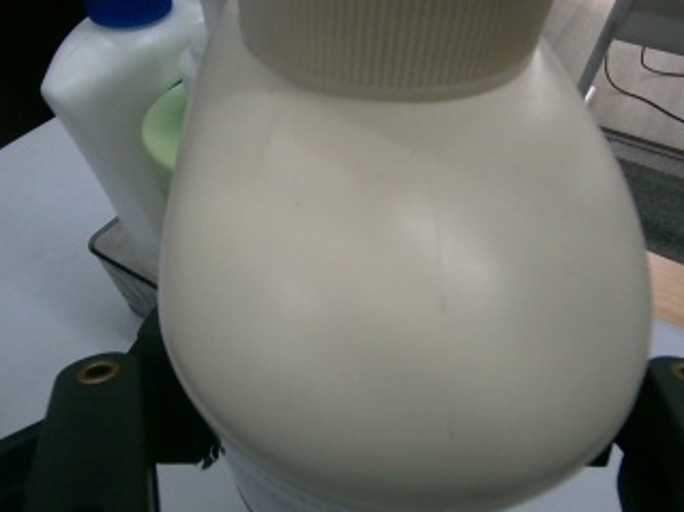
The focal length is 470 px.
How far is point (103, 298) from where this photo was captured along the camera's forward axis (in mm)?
352

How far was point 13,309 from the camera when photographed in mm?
345

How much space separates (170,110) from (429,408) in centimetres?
17.4

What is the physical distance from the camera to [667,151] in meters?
1.502

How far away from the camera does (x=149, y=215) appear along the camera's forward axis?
24.9 cm

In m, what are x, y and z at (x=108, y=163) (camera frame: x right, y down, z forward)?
(-0.112, -0.044, 0.216)

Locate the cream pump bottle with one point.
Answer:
(404,277)

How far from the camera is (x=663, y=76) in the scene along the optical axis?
5.821 feet

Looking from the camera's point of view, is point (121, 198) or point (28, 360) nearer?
point (121, 198)

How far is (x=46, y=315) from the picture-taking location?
34.3 cm

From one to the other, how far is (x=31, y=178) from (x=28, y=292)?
14.2cm

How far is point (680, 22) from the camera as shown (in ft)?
4.279

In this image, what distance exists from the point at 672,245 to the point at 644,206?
0.142m

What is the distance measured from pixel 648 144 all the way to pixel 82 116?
1.737m

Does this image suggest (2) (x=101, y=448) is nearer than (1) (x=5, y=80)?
Yes

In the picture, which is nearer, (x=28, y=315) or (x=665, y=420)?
(x=665, y=420)

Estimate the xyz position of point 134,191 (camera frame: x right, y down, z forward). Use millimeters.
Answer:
(-106, -33, 232)

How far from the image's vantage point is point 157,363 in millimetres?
82
